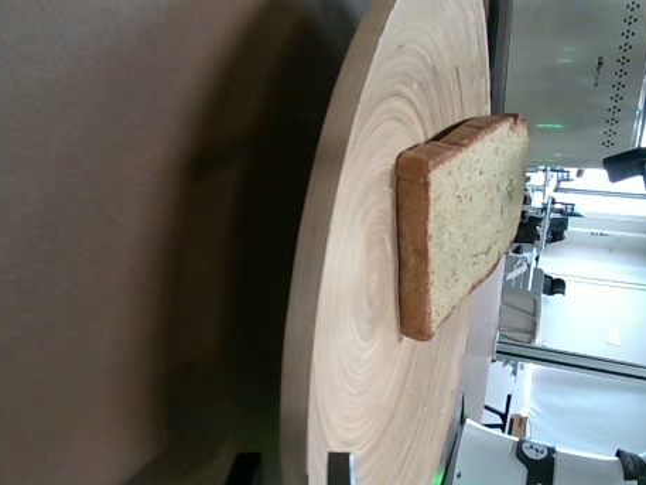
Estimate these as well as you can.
<question>Compare the depth of the spot at x=591, y=123 and the bread at pixel x=461, y=221; which is closer to the camera?</question>
<answer>It looks like the bread at pixel x=461, y=221 is nearer.</answer>
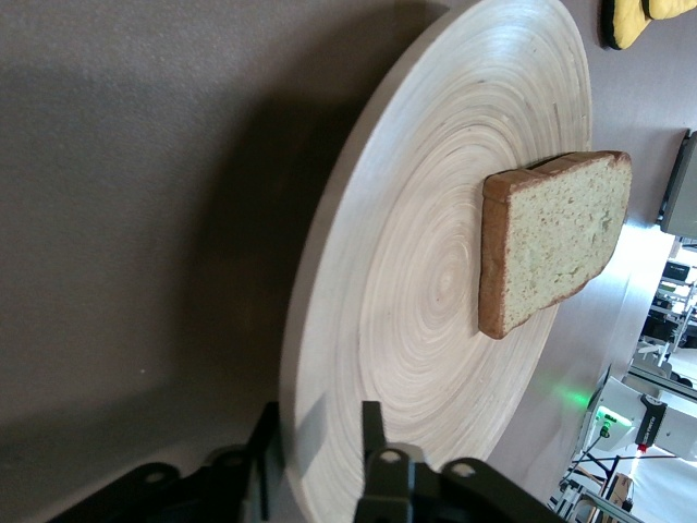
<question>Compare the depth of the spot at x=290, y=410 and the plate at pixel x=413, y=306; which is closer to the camera?</question>
<answer>It looks like the spot at x=290, y=410 is nearer.</answer>
